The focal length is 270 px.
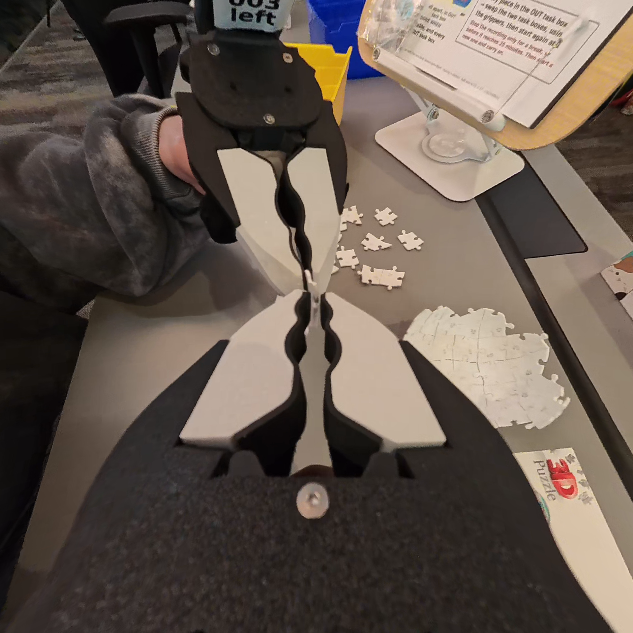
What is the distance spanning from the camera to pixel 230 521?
0.046m

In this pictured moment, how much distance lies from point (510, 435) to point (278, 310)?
30.3 centimetres

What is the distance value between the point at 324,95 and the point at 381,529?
25.40 inches

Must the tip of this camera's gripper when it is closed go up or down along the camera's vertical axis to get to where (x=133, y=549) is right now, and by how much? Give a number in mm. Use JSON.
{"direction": "down", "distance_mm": 48}

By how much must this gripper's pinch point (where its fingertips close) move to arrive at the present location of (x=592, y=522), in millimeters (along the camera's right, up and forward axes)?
(254, -199, 100)

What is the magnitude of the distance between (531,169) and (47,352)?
74.5 centimetres

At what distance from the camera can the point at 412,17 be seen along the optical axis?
32.4 cm

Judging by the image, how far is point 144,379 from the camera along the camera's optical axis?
0.318 meters

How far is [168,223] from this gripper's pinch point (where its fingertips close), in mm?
233

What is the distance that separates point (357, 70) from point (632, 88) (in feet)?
3.990

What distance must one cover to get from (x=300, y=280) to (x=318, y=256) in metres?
0.018

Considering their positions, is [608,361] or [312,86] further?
[608,361]

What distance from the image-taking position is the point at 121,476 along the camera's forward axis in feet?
0.183

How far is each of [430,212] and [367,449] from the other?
0.434m

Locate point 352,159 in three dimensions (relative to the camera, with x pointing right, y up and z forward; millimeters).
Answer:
(65, 284, 479)

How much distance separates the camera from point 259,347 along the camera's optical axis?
90 mm

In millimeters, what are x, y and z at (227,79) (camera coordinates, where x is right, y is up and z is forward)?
(-47, 125, 140)

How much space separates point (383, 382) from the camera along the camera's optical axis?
0.078m

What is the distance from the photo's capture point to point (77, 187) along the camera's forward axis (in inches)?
9.94

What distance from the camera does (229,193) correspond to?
13.8cm

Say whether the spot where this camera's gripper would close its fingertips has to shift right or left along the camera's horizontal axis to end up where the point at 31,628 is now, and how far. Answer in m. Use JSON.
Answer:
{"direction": "left", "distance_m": 0.041}

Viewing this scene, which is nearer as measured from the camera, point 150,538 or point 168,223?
point 150,538

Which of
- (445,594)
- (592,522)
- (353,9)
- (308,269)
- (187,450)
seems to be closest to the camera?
(445,594)

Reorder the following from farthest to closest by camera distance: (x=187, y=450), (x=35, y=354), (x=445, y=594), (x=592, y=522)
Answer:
1. (x=35, y=354)
2. (x=592, y=522)
3. (x=187, y=450)
4. (x=445, y=594)

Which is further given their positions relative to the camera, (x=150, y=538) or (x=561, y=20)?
(x=561, y=20)

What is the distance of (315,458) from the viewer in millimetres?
275

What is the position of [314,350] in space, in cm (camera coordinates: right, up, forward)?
(-0.3, -4.2, 32.7)
